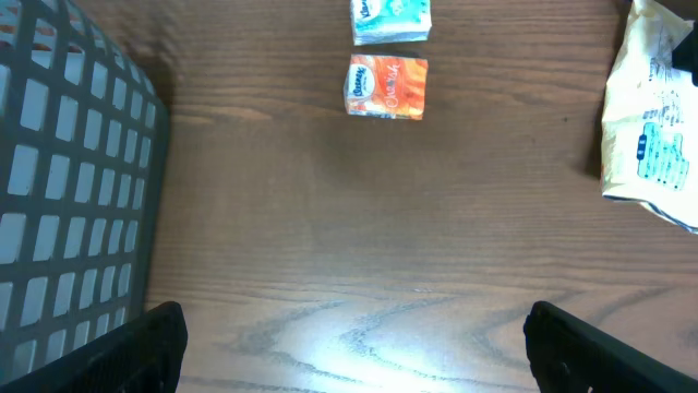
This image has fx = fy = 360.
Q: Say how far the surface at column 211, row 369 is from the surface at column 17, row 42. [centimetres]
A: 28.8 cm
Q: Say how far the surface at column 26, row 211 is from the surface at column 442, row 319. [centimetres]
A: 31.2 cm
Q: Say how far the surface at column 525, row 130 is from the surface at column 125, row 373. [centimetres]
A: 36.0 cm
Q: Compared with the surface at column 442, row 319, is the surface at column 17, row 42 closer to the camera?
A: Yes
Q: How far off is the surface at column 148, row 240 from whoever took this picture (centimetres)?
A: 33.3 cm
Q: Tell me which of the surface at column 26, row 211 and the surface at column 211, row 369 is more distant from the lens.
A: The surface at column 211, row 369
Q: What depth would a depth sensor at the camera report for the surface at column 125, row 373 (centimetres)?
A: 7.5 cm
